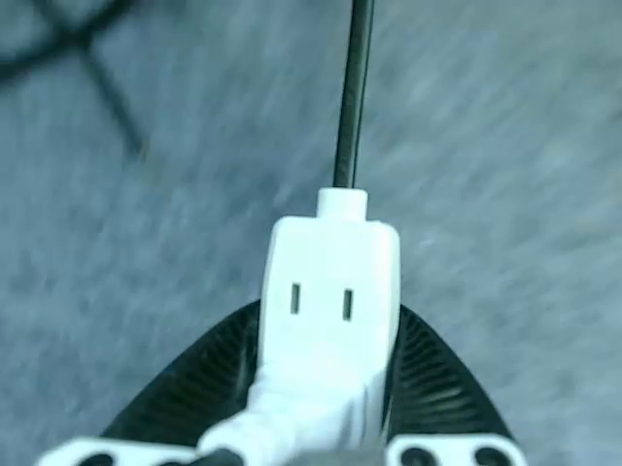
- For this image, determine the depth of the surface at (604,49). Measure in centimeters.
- 12.6 cm
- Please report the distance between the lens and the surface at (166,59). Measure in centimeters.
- 13.6 cm
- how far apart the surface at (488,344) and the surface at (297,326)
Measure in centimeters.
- 7.1 cm
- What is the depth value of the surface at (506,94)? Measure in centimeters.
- 13.0 cm
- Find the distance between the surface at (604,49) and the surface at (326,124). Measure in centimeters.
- 8.3 cm
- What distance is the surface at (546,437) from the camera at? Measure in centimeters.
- 14.6 cm
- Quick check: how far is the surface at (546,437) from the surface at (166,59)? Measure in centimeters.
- 17.3 cm
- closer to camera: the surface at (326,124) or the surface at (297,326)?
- the surface at (297,326)
